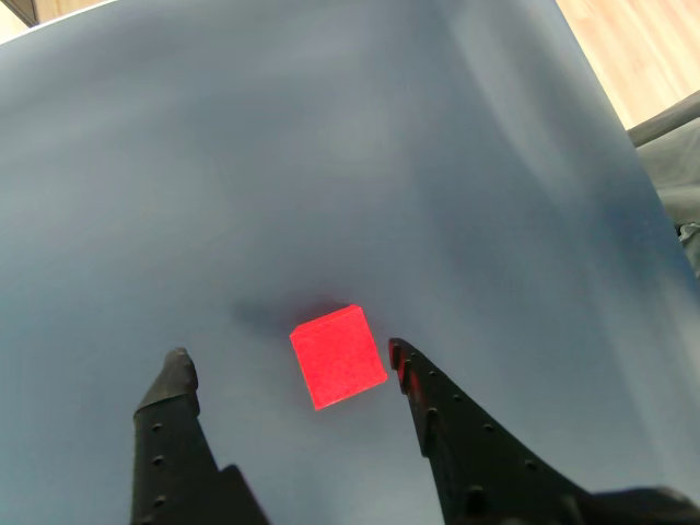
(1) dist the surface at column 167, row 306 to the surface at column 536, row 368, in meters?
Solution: approximately 0.224 m
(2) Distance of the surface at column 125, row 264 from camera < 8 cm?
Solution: no
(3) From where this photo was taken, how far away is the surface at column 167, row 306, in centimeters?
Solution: approximately 15.6 cm
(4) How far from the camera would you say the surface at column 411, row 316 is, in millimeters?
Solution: approximately 162 mm
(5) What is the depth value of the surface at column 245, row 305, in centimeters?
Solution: approximately 15.8 cm
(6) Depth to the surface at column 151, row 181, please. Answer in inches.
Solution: approximately 6.3 in
